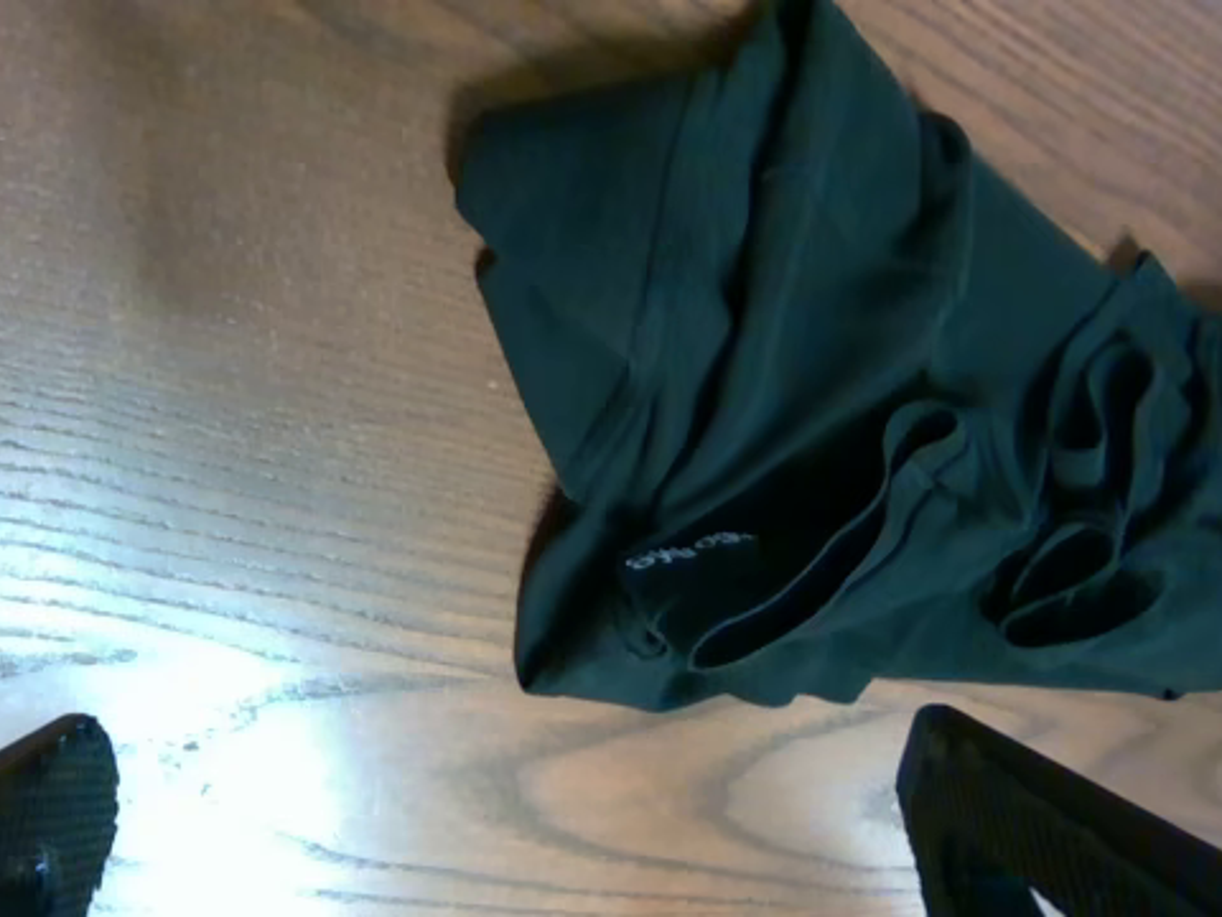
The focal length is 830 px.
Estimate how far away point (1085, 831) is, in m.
0.07
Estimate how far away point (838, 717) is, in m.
0.35
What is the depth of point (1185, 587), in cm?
37.3
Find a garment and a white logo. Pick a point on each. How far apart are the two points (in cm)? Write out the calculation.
Garment: at (922, 447), depth ≈ 30.3 cm
White logo: at (663, 556), depth ≈ 28.8 cm
Gap in the image plane ≈ 10.6 cm
Depth gap = 30.3 - 28.8 = 1.5 cm
Straight-line distance = sqrt(gap in the image plane^2 + depth gap^2) = sqrt(10.6^2 + 1.5^2) = 10.7 cm
